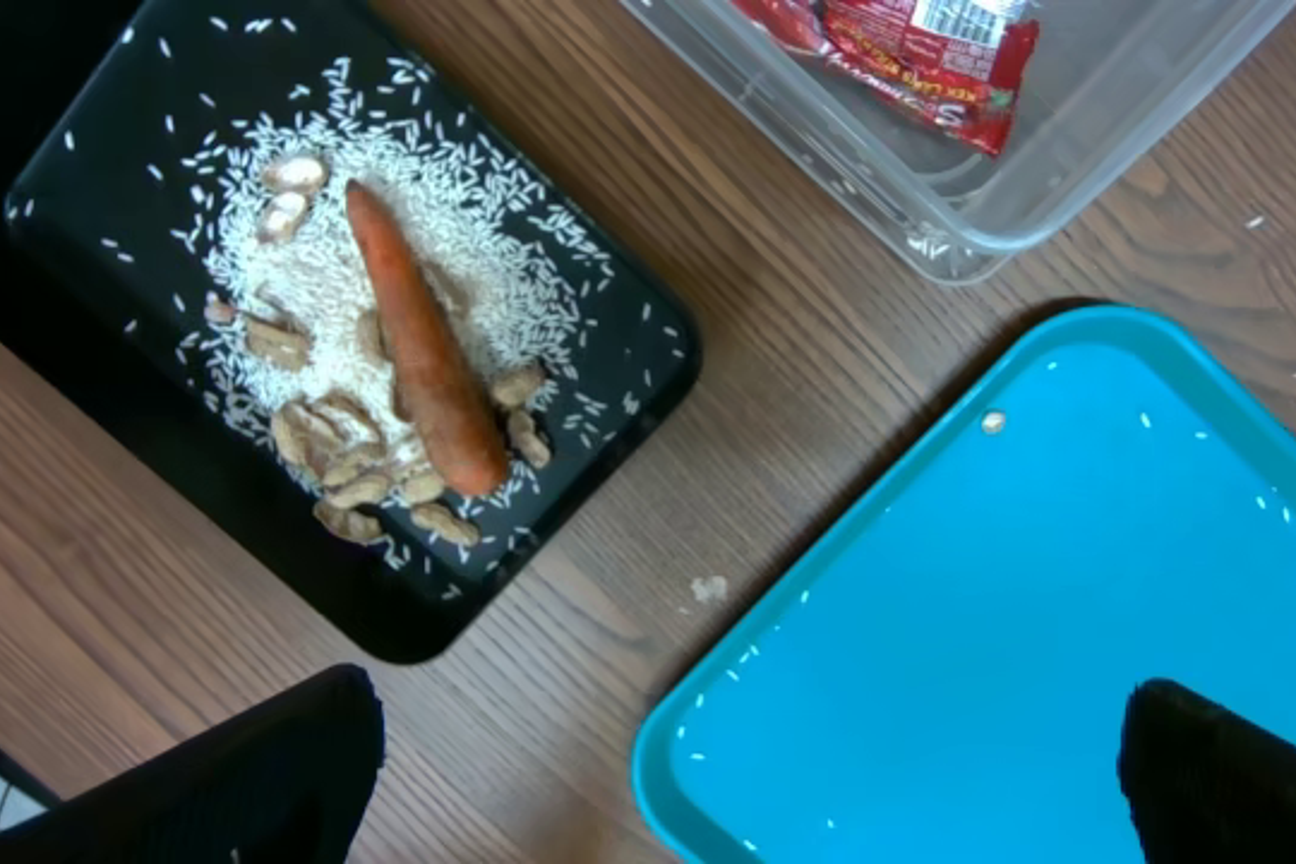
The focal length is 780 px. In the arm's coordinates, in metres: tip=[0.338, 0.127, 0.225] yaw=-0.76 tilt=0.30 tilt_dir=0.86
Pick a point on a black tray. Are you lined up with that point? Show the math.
Black tray: pixel (87, 195)
Spot straight below the gripper: (762, 430)
Gap right in the image ≈ -0.277 m
Gap up in the image ≈ 0.094 m
Image right, in the arm's axes = (cos(yaw), sin(yaw)) = (cos(-0.76), sin(-0.76)) = (0.725, -0.689)
Image up, in the arm's axes = (-sin(yaw), cos(yaw)) = (0.689, 0.725)
Move = gap right · image right + gap up · image up = -0.277 · (0.725, -0.689) + 0.094 · (0.689, 0.725) = (-0.136, 0.259) m
Goal = tip + move = (0.338, 0.127) + (-0.136, 0.259) = (0.202, 0.386) m
Distance to move = √((-0.136)² + 0.259²) = 0.293 m
Lined up (within 0.02 m)? 0.293 ≥ 0.02, so no
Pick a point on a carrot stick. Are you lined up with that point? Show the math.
Carrot stick: pixel (445, 397)
Spot straight below the gripper: (762, 430)
Gap right in the image ≈ -0.122 m
Gap up in the image ≈ 0.015 m
Image right, in the arm's axes = (cos(yaw), sin(yaw)) = (cos(-0.76), sin(-0.76)) = (0.725, -0.689)
Image up, in the arm's axes = (-sin(yaw), cos(yaw)) = (0.689, 0.725)
Move = gap right · image right + gap up · image up = -0.122 · (0.725, -0.689) + 0.015 · (0.689, 0.725) = (-0.078, 0.095) m
Goal = tip + move = (0.338, 0.127) + (-0.078, 0.095) = (0.260, 0.222) m
Distance to move = √((-0.078)² + 0.095²) = 0.123 m
Lined up (within 0.02 m)? 0.123 ≥ 0.02, so no
